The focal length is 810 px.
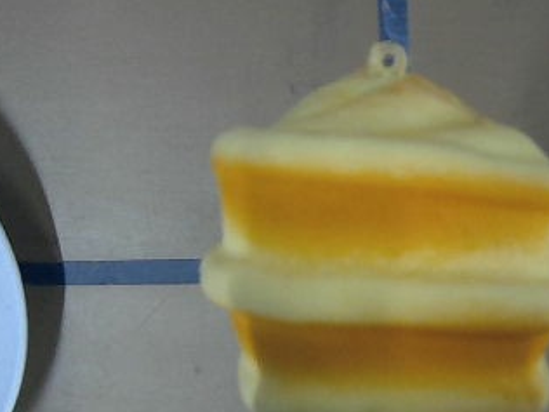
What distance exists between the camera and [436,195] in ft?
0.43

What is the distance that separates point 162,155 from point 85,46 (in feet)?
0.16

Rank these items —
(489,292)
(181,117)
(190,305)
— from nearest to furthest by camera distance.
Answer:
(489,292)
(181,117)
(190,305)

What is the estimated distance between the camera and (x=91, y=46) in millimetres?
292

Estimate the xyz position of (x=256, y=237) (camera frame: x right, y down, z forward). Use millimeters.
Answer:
(-3, 5, 134)

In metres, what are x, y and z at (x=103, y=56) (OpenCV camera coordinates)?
(-0.061, -0.054, 0.292)

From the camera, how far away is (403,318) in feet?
0.42

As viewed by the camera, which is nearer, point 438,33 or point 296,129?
point 296,129

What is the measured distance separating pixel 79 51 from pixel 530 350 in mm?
210

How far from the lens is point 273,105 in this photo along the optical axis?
0.943ft

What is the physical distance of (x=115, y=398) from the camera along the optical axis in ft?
1.09

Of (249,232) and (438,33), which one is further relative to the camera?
(438,33)

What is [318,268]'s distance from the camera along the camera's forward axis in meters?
0.13

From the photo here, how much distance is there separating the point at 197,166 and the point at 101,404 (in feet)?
0.35

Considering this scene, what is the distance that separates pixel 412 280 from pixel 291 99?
0.17m

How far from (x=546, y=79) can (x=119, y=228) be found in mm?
165

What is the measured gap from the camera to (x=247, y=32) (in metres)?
0.28

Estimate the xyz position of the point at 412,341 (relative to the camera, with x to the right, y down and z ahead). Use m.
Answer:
(0.022, 0.022, 0.130)

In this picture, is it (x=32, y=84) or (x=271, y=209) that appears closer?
(x=271, y=209)

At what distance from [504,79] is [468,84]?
0.01 metres

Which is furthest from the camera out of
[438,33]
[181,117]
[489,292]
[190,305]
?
[190,305]

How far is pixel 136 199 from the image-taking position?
306 millimetres

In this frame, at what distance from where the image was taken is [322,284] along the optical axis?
0.13m
